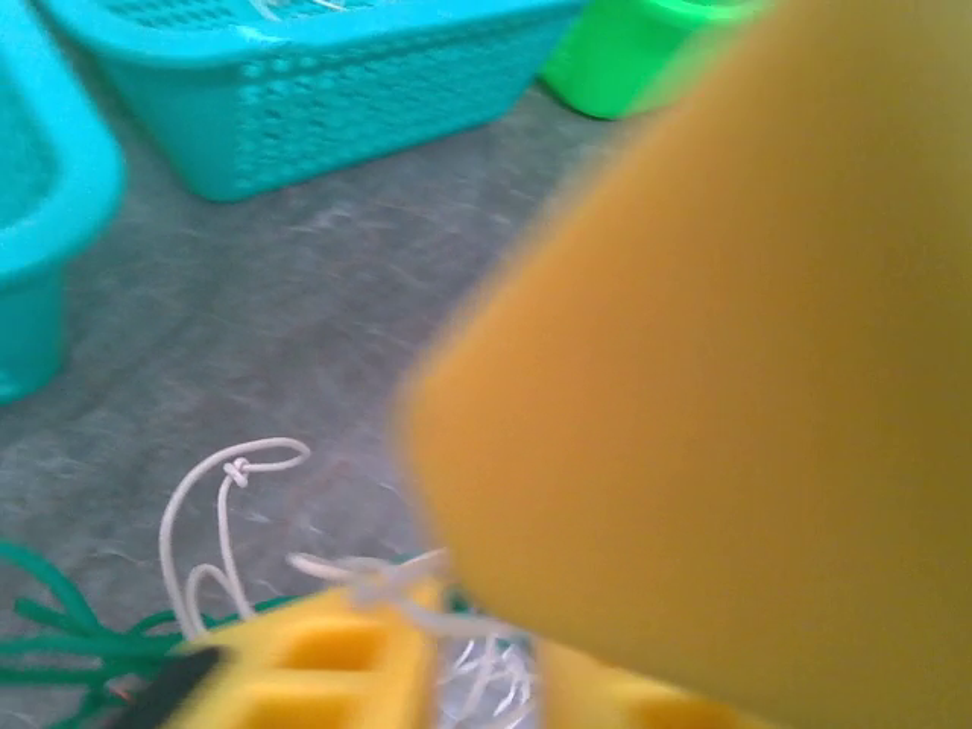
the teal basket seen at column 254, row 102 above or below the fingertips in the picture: above
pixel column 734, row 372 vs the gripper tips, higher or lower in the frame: higher
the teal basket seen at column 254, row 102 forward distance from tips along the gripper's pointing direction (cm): 17
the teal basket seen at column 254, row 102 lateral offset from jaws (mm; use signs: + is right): -87
